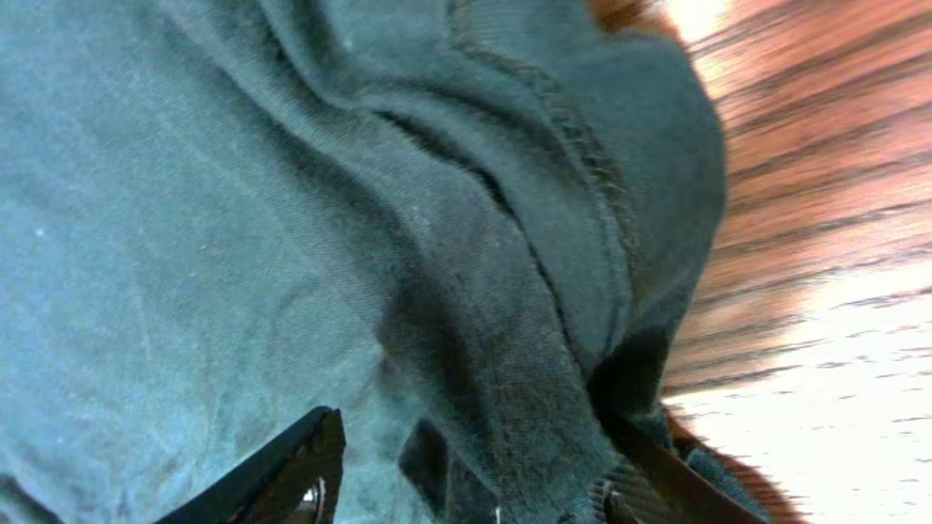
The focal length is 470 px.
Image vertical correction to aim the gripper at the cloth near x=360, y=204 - Up
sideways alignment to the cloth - 0.02 m to the left
